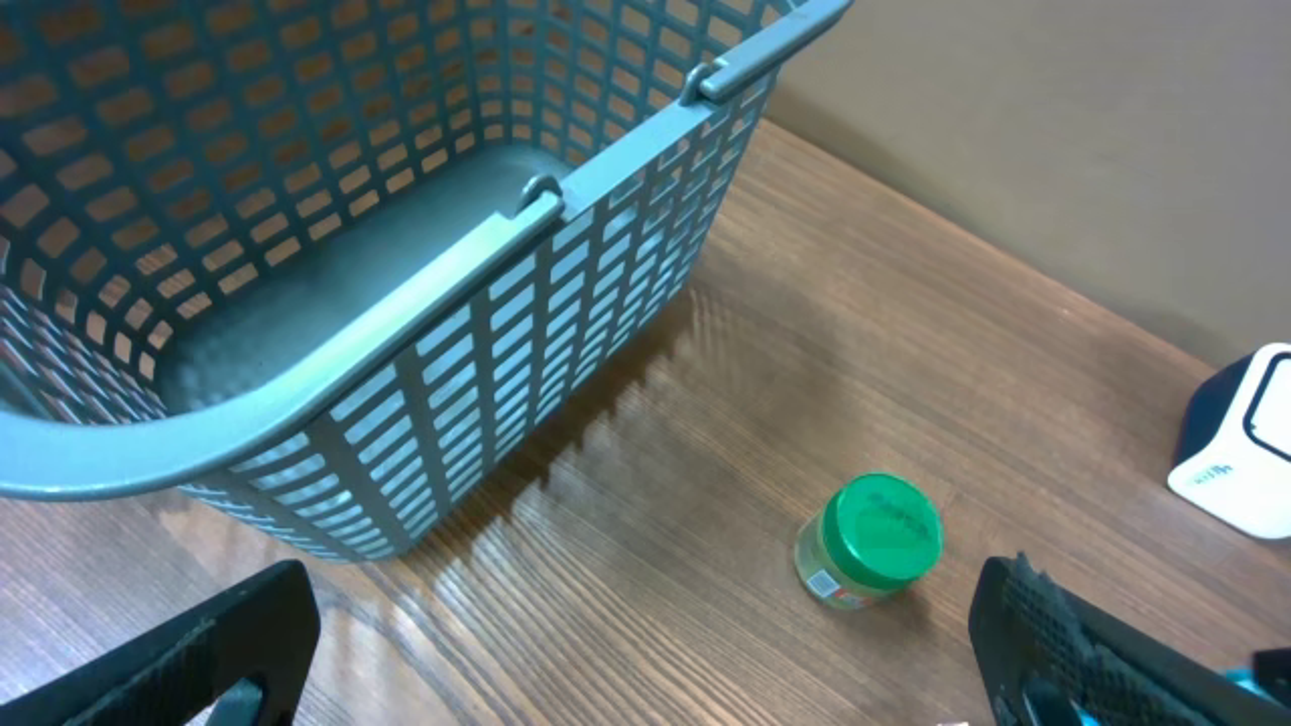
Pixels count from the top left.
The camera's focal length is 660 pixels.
Q1. Should the camera swing right or left to carry the grey basket seen at 360,202 away from the centre of the view?
[1] left [2] right
A1. [2] right

Q2. Should the operator aim the camera further left or right to frame the jar in the middle?
[1] right [2] left
A2. [1] right

Q3. If you guide a person sharing the camera's view toward the jar by clock directions, with 12 straight ahead, is it closer to 3 o'clock or 9 o'clock?
[1] 3 o'clock [2] 9 o'clock
A3. [1] 3 o'clock

